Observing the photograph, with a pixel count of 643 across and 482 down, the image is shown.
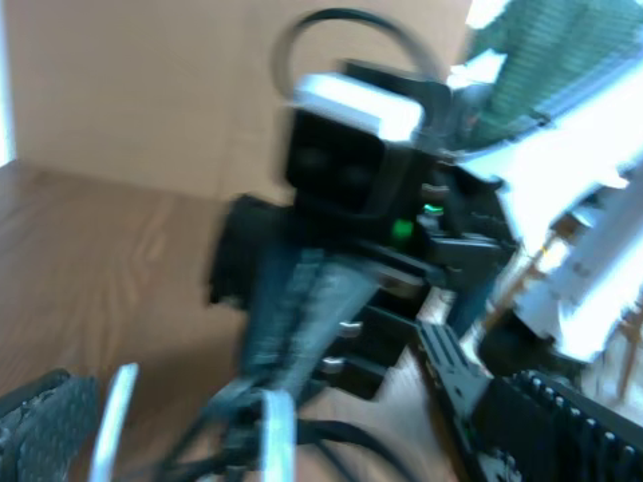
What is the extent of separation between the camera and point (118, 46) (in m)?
0.745

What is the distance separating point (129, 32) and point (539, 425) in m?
0.856

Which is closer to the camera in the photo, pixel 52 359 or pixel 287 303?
pixel 287 303

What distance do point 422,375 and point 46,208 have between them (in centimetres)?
65.4

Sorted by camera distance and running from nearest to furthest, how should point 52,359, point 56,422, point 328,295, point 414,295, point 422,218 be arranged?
point 56,422
point 328,295
point 414,295
point 422,218
point 52,359

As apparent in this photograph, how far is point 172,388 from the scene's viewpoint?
45.0 centimetres

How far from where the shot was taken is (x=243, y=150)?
86.1cm

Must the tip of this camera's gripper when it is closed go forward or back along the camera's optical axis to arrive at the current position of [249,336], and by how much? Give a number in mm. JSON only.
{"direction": "forward", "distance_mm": 54}

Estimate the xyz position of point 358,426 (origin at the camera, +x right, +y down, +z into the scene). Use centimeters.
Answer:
(3.9, 20.2, 47.4)

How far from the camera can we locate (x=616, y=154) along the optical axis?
0.947 feet

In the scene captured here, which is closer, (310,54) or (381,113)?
(381,113)

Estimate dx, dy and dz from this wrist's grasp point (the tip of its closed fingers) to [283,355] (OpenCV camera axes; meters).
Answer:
(-0.007, 0.005, 0.052)

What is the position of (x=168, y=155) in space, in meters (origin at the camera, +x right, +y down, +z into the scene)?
(-0.306, -0.169, 0.850)

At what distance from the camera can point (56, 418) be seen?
0.075m

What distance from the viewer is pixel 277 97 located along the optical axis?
2.693 ft

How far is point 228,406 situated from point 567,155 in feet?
0.867

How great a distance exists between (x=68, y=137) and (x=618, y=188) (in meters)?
0.870

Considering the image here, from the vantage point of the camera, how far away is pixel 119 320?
518 millimetres

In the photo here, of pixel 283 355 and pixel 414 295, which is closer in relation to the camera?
pixel 283 355

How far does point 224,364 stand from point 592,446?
474 millimetres

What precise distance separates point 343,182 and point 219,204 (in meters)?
0.766

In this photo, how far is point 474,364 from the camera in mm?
580

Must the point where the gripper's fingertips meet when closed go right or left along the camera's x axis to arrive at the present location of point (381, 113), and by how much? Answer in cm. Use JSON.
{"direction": "right", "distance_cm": 2.6}

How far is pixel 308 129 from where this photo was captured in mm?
151

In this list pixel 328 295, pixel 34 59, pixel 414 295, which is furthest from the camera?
pixel 34 59

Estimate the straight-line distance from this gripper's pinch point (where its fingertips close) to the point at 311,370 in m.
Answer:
0.057

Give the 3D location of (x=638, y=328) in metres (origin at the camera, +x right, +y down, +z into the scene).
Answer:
(1.516, 0.422, 2.162)
